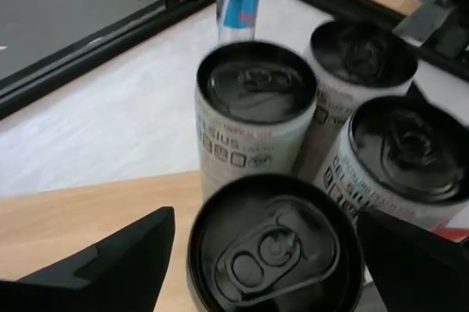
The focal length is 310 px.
Q: Using top-left origin pixel coordinates, which of the neighbour can @ (257, 82) or the blue-tabbed can @ (244, 11) has the minimum vertical coordinate?
A: The blue-tabbed can.
Q: Treating the picture as a map oriented with south at the top, which is further south: the blue-tabbed can @ (244, 11) or the black-topped can @ (276, 266)?
A: The blue-tabbed can.
Q: If someone wrongly assumed the blue-tabbed can @ (244, 11) and the black-topped can @ (276, 266) were equally far from the camera, would they underestimate or overestimate how big the black-topped can @ (276, 266) is compared with the blue-tabbed can @ (244, 11)?
A: Overestimate.
